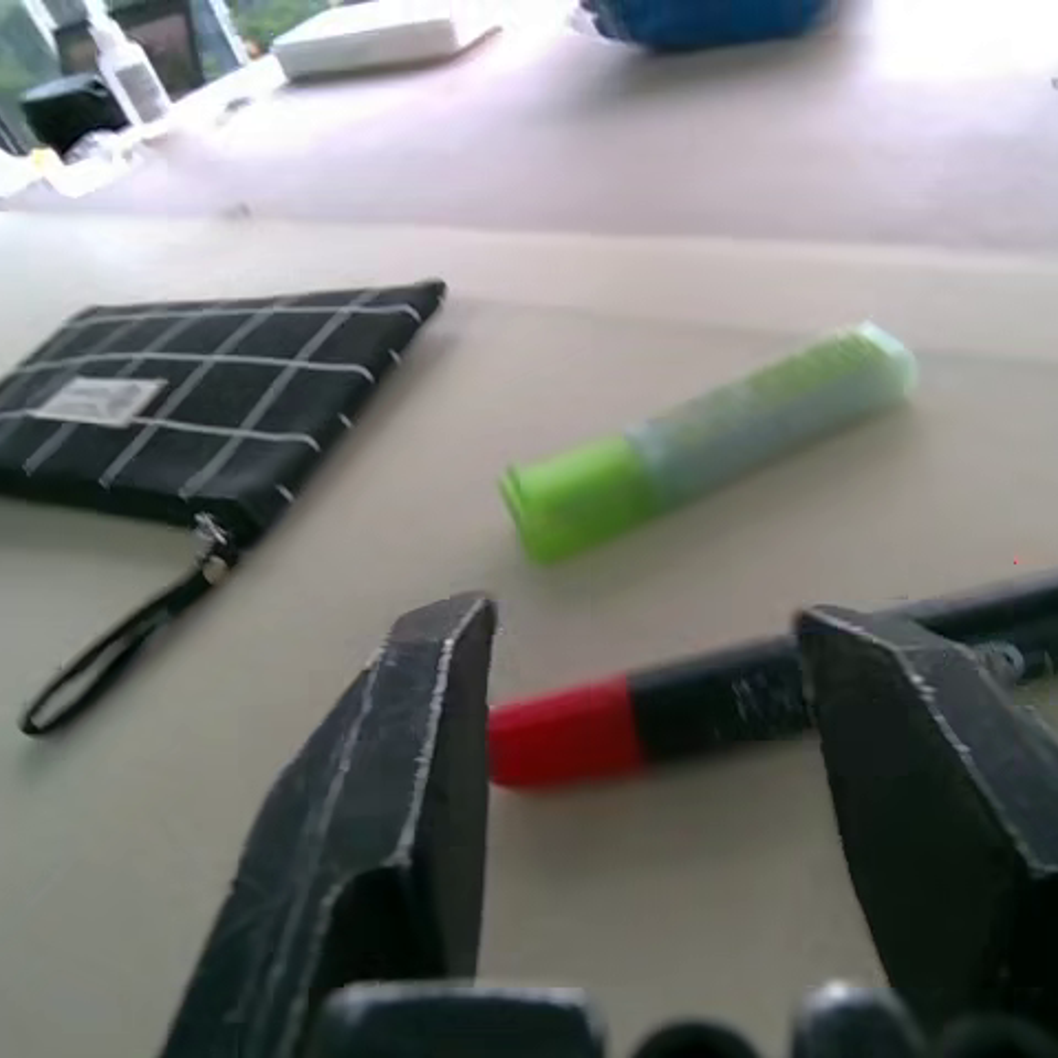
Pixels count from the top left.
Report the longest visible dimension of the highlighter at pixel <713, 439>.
10.7 cm
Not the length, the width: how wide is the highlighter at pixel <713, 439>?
2.3 cm
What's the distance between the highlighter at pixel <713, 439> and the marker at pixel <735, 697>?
7.1 cm
